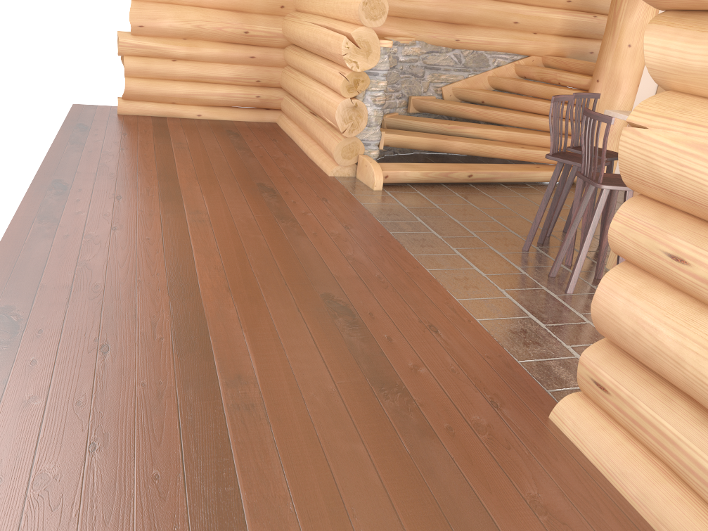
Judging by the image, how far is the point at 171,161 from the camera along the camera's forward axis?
22.9 ft

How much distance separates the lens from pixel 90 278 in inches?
161

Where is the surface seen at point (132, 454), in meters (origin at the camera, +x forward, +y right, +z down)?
(2.61, -0.93, 0.79)

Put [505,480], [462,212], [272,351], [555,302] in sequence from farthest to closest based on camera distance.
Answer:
[462,212]
[555,302]
[272,351]
[505,480]

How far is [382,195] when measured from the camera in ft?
21.7

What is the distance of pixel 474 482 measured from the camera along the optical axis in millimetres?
2678

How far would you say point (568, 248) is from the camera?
5221 mm

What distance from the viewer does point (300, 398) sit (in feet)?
10.2

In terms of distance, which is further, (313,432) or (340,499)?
(313,432)

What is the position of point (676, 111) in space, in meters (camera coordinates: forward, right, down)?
(2.53, 1.31, -0.62)

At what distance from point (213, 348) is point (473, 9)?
633cm

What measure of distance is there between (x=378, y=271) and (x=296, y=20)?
509 cm

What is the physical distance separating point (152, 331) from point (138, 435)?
3.03 ft

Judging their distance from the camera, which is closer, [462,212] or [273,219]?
[273,219]

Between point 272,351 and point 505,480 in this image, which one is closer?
point 505,480

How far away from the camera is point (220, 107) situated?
9498 millimetres

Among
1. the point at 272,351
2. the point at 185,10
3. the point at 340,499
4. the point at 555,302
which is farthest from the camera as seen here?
the point at 185,10

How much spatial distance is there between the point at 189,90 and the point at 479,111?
13.9 feet

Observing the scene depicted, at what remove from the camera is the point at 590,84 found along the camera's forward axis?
7828mm

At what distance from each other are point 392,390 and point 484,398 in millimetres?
489

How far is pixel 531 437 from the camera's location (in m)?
3.01

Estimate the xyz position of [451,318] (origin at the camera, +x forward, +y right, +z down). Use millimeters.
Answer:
(4096, 637, 351)

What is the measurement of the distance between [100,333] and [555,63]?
7.22 metres
